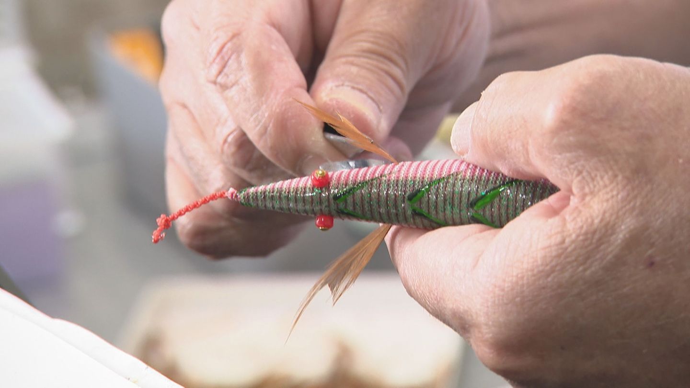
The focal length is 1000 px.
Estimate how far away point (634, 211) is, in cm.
21.7
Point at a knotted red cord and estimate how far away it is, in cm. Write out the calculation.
Position in the image: (186, 209)
Endpoints: (151, 234), (233, 188)
Size in the image = sqrt((233 - 151)**2 + (234 - 188)**2) = 94 px
True size ~ 2.6 cm
Depth = focal length * true size / size in the image = 1000 * 2.6 / 94 = 27.7 cm
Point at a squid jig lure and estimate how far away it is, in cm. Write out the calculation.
Position in the image: (384, 201)
Endpoints: (158, 220), (555, 190)
Size in the image = sqrt((555 - 158)**2 + (220 - 190)**2) = 398 px
True size ~ 10.3 cm
Depth = focal length * true size / size in the image = 1000 * 10.3 / 398 = 25.9 cm
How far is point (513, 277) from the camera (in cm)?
22.5
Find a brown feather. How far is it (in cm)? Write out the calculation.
Position in the image: (345, 269)
Endpoints: (290, 328), (389, 225)
Size in the image = sqrt((389 - 290)**2 + (328 - 225)**2) = 143 px
True size ~ 3.9 cm
Depth = focal length * true size / size in the image = 1000 * 3.9 / 143 = 27.3 cm
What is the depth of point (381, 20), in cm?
29.8
